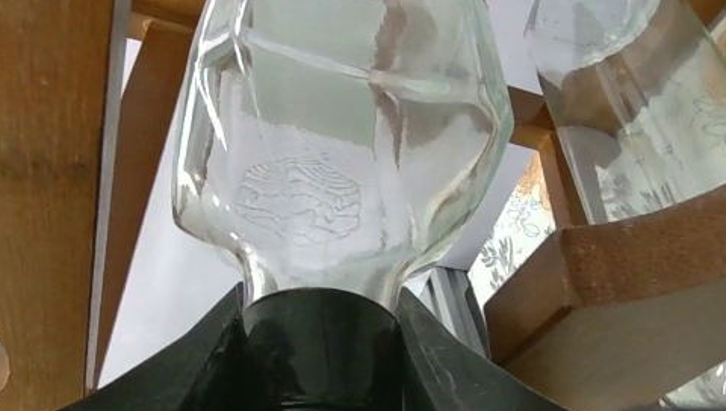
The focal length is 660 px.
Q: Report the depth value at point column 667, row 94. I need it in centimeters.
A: About 30.7 centimeters.
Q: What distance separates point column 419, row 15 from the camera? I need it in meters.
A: About 0.124 meters.
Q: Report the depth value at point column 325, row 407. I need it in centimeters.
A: About 9.6 centimeters.
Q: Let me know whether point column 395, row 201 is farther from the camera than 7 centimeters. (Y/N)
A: Y.
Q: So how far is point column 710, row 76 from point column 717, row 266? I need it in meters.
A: About 0.214 meters.
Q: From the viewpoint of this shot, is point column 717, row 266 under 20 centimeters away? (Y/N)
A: Y.
